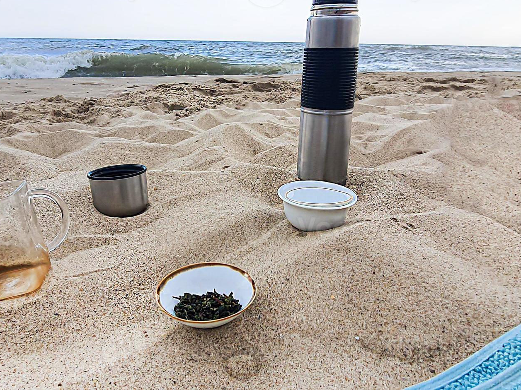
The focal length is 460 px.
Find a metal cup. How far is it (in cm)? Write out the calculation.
Location: (119, 190)
Opposite edges: (89, 185), (147, 194)
Apparent size = sqrt((147 - 89)**2 + (194 - 185)**2) = 59 px
Real size ~ 7.3 cm
Distance from the camera = focal length * real size / apparent size = 460 * 7.3 / 59 = 56.9 cm
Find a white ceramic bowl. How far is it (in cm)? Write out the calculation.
Location: (205, 285)
Opposite edges: (155, 294), (254, 285)
Apparent size = sqrt((254 - 155)**2 + (294 - 285)**2) = 99 px
Real size ~ 8.9 cm
Distance from the camera = focal length * real size / apparent size = 460 * 8.9 / 99 = 41.4 cm
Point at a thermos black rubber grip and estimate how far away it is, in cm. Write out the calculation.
Location: (330, 78)
Opposite edges: (322, 109), (338, 47)
Apparent size = sqrt((338 - 322)**2 + (109 - 47)**2) = 64 px
Real size ~ 7.5 cm
Distance from the camera = focal length * real size / apparent size = 460 * 7.5 / 64 = 53.9 cm
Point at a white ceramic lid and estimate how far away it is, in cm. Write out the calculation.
Location: (319, 197)
Opposite edges: (287, 194), (351, 199)
Apparent size = sqrt((351 - 287)**2 + (199 - 194)**2) = 64 px
Real size ~ 7.3 cm
Distance from the camera = focal length * real size / apparent size = 460 * 7.3 / 64 = 52.5 cm
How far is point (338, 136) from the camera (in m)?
0.572
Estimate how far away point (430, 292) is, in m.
0.387
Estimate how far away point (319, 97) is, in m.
0.557
